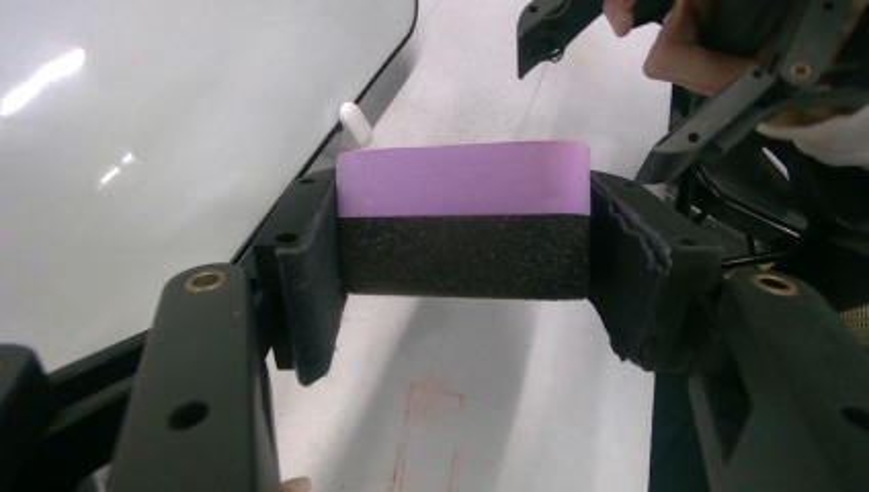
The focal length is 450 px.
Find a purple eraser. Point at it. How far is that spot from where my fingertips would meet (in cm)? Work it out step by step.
Where the fingertips would meet: pixel (454, 227), depth ≈ 10.8 cm
Purple eraser: pixel (523, 179), depth ≈ 9.4 cm
Forward = object depth - fingertip depth = 9.4 - 10.8 = -1.4 cm
Right of the fingertips ≈ 1.4 cm
Down from the fingertips ≈ -1.0 cm
Total distance = sqrt(forward^2 + right^2 + down^2) = sqrt((-1.4)^2 + 1.4^2 + (-1.0)^2) = 2.2 cm
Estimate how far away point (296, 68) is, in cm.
18.4
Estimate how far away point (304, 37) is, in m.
0.187
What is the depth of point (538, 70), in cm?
32.8
